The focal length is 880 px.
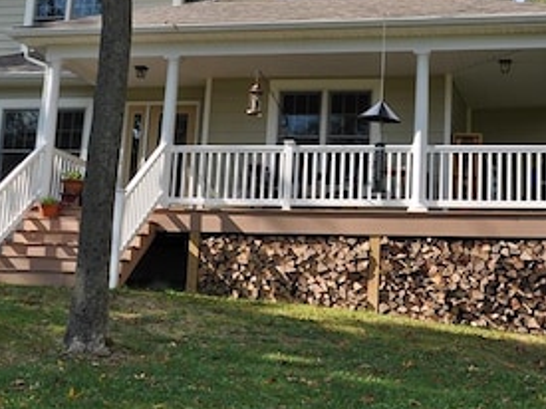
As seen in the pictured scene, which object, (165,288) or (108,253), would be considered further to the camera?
(165,288)

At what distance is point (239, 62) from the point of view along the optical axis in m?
13.4

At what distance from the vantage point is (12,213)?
12931 mm

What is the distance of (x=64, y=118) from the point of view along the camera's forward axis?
1617 centimetres

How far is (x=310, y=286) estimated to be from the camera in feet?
38.5

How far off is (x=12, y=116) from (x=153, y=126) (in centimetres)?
264

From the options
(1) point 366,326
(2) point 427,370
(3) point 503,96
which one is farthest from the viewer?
(3) point 503,96

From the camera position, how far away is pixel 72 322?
802 cm

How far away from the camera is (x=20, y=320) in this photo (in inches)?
362

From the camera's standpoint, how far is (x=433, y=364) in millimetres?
8056

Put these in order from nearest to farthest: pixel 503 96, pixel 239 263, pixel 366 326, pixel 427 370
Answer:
pixel 427 370 < pixel 366 326 < pixel 239 263 < pixel 503 96

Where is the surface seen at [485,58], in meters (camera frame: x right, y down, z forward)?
(3.10, -2.13, 12.44)

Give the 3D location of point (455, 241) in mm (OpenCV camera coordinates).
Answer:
(2359, 480, 11191)

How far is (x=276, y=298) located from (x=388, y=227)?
1.76 meters

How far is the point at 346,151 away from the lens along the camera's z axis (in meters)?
12.1

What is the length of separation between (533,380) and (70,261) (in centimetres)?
672

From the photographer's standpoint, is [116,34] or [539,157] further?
[539,157]

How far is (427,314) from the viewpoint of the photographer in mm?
11162

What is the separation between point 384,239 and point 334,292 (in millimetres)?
960

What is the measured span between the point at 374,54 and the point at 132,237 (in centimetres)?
417

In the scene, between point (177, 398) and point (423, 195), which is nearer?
point (177, 398)

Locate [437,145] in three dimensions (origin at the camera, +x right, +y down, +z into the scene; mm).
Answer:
(2359, -834, 12363)

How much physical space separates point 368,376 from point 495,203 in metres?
4.52
